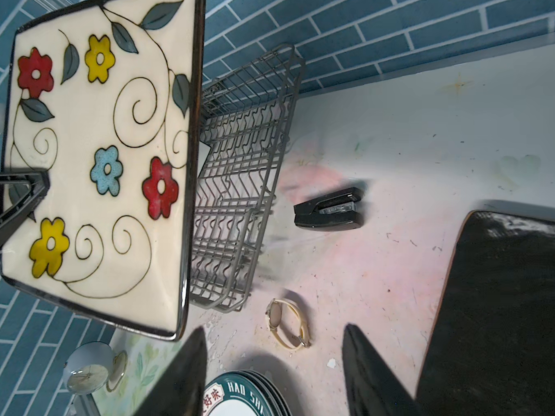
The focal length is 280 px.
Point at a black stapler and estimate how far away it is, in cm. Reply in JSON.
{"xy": [328, 214], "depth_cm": 38.7}
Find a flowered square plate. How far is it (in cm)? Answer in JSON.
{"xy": [104, 89], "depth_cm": 19.7}
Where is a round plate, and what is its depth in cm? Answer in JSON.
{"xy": [235, 396], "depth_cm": 35.2}
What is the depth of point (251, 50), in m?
0.553
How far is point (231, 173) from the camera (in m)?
0.607
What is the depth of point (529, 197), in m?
0.276
